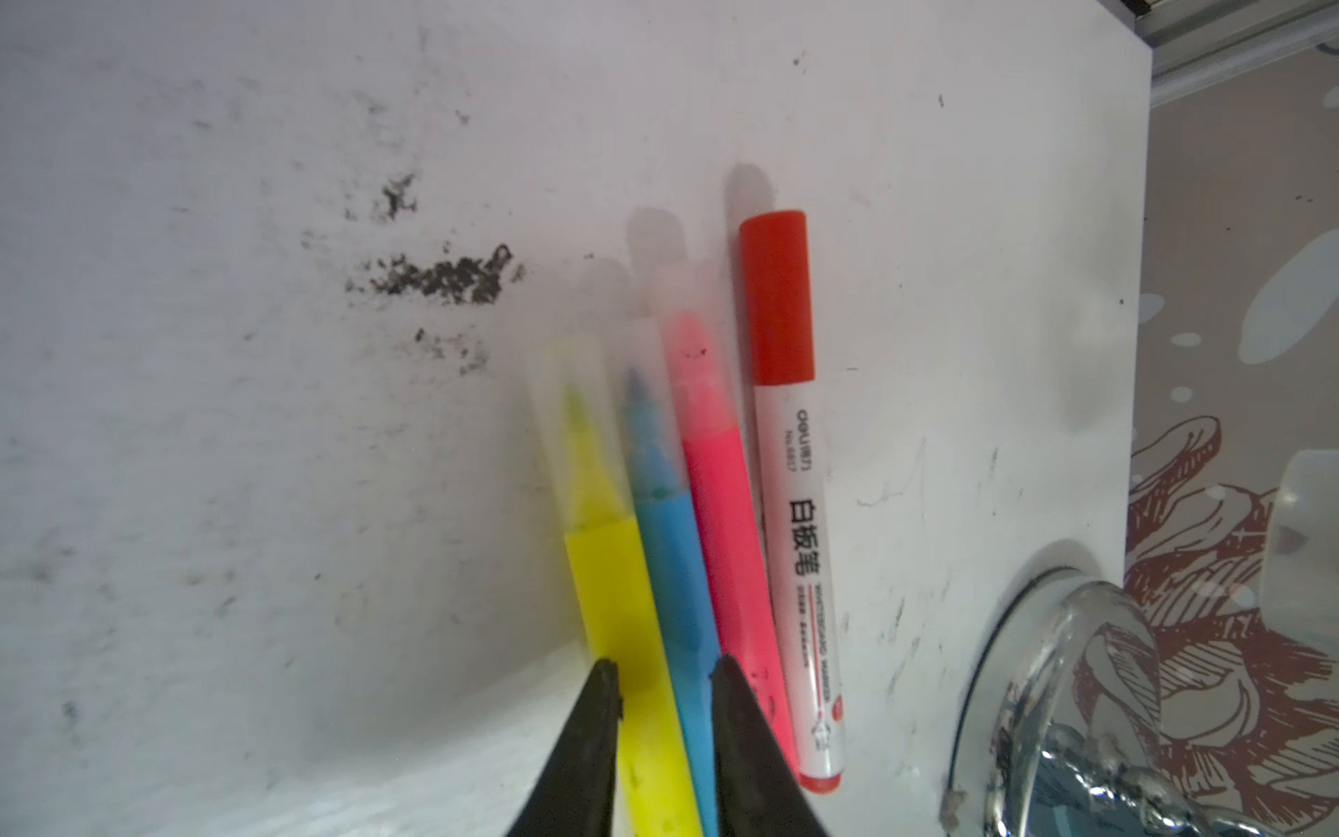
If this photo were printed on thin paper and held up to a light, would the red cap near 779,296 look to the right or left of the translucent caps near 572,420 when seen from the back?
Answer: left
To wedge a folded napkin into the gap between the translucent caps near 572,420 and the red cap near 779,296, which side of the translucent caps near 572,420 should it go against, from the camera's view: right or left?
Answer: right
